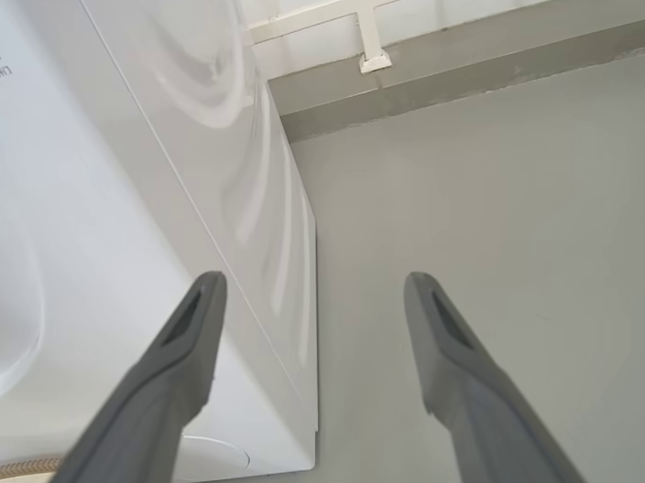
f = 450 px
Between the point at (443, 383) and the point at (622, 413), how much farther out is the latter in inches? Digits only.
14.1
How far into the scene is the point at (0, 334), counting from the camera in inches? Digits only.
12.9
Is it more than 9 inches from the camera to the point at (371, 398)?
yes
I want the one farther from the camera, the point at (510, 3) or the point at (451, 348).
point at (510, 3)
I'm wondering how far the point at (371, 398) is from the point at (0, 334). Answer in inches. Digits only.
15.0
